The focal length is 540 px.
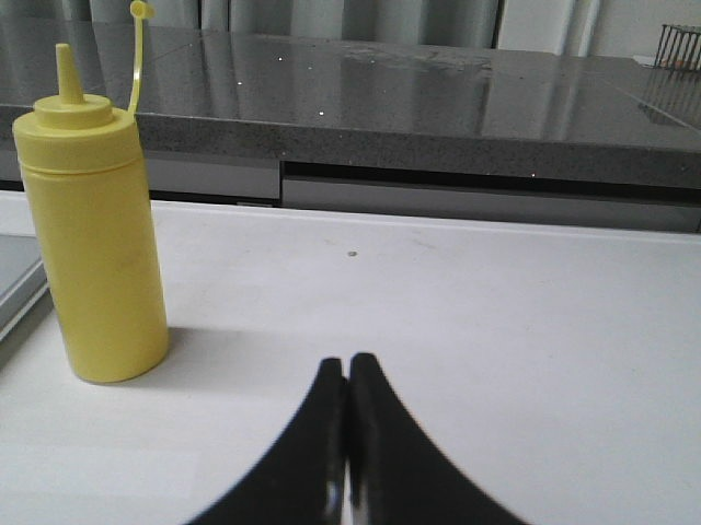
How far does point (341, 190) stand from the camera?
1.941ft

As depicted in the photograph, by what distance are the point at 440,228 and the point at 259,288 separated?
0.711 ft

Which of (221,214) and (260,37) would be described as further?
(260,37)

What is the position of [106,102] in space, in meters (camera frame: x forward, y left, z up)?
(0.294, 0.130, 0.080)

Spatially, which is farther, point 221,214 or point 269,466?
point 221,214

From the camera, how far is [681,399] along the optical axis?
36.2 cm

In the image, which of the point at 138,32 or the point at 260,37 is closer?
the point at 138,32

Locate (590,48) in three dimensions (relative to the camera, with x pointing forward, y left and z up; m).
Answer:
(1.074, -0.481, 0.398)

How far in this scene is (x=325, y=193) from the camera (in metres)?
0.59

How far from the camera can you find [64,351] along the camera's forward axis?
36.8 centimetres

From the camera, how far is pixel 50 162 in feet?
0.90

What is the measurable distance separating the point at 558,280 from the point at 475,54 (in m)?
0.66

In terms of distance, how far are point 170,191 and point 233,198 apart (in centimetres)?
6.9

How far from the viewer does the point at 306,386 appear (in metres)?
0.35

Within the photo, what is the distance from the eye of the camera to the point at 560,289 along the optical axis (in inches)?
18.71

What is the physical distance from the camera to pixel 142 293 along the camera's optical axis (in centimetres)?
32.6

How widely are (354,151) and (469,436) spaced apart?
1.046 feet
